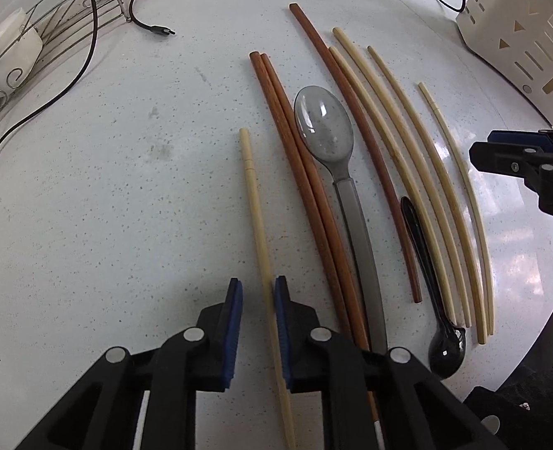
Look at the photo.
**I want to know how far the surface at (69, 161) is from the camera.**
136 millimeters

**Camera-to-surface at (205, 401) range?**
117 millimeters

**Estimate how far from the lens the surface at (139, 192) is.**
135 millimeters

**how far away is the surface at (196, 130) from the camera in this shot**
142 millimeters

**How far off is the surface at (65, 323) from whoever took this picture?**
118 millimeters

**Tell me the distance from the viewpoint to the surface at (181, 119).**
143 millimeters

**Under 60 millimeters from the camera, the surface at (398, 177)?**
no

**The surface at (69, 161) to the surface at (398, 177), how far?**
225 millimeters

